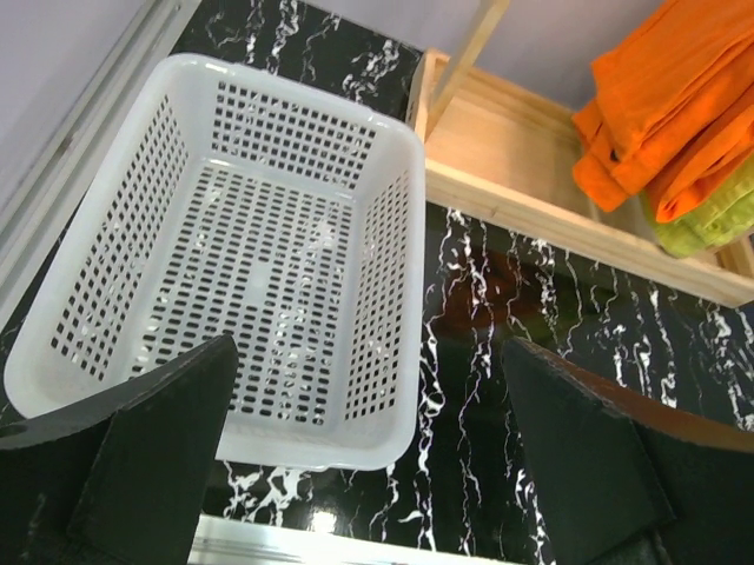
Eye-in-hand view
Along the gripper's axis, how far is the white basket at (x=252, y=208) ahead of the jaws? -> 11.8 in more.
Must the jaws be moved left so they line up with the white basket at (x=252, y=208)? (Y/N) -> Y.
